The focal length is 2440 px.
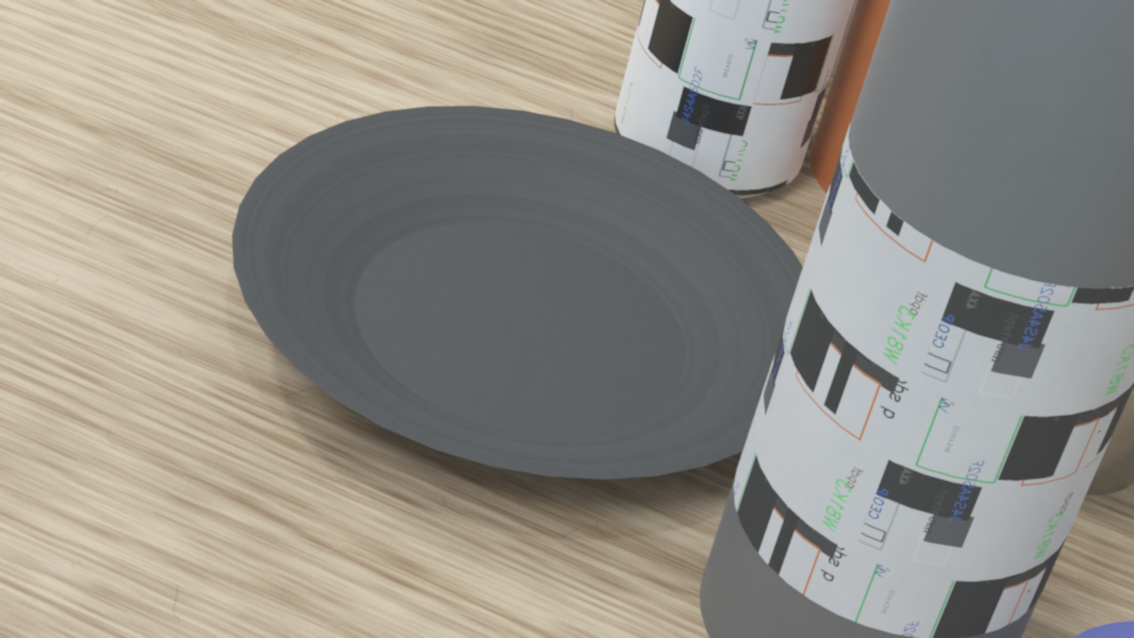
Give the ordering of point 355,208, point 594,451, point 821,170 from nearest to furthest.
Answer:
point 594,451 < point 355,208 < point 821,170

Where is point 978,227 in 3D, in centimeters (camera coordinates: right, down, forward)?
(9.3, -2.1, 55.5)

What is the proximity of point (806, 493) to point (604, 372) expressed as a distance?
0.461ft

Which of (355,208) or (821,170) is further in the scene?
(821,170)

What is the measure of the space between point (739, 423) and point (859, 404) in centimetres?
12.4

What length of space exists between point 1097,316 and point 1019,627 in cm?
11.6

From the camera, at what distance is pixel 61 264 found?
2.433 feet

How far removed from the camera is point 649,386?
29.39 inches

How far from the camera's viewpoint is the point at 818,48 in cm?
81.0

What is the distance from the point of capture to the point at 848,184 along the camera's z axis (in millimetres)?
586

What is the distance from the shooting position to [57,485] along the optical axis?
66.6 cm

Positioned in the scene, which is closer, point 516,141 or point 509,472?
point 509,472

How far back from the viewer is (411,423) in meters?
0.688

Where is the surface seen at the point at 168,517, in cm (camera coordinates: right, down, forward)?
(-10.9, 5.4, 66.4)

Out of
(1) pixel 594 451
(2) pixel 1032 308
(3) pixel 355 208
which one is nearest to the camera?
(2) pixel 1032 308

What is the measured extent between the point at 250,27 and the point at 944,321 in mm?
375

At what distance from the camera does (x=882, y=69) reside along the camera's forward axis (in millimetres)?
570

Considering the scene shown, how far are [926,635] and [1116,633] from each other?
72mm

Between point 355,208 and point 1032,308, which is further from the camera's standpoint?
point 355,208

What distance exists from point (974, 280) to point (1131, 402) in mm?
182

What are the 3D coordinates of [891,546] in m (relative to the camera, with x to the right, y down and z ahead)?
(0.081, 0.057, 0.611)

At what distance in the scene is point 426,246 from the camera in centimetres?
78.0

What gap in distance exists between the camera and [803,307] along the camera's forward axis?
0.611m
